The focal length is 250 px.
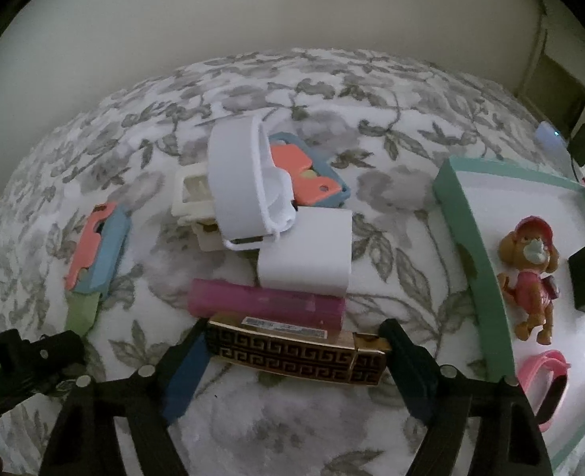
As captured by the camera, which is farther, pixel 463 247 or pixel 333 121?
pixel 333 121

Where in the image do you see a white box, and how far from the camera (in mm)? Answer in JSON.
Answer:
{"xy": [306, 252], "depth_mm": 110}

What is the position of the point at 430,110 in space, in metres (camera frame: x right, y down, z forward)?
(0.153, -0.145, 0.215)

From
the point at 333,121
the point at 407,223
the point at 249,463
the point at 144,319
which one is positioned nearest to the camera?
the point at 249,463

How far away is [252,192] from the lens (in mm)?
84

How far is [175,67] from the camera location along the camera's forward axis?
35.2 centimetres

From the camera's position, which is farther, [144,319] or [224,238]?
[144,319]

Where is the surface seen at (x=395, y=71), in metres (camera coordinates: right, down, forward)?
(0.149, -0.249, 0.277)

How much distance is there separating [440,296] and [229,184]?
0.13 meters

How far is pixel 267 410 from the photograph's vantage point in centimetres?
9.7

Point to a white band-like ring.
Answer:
(238,183)

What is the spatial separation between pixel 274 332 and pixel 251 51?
461 millimetres

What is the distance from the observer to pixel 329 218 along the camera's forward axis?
0.12 metres

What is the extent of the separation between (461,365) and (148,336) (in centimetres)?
18.2

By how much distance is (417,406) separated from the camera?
0.197ft

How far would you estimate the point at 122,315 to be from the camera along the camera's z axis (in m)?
0.12

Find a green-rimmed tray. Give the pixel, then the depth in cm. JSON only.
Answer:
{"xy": [477, 260], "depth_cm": 10.9}

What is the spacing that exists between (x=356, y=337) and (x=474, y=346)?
0.08 meters

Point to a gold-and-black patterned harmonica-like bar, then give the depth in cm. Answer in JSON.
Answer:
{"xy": [295, 351], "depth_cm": 9.1}

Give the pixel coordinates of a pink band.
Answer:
[544, 386]

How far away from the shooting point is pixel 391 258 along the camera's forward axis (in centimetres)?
13.5

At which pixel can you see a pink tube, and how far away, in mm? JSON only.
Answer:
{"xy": [265, 302], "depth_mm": 116}

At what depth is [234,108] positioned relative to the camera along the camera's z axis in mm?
219
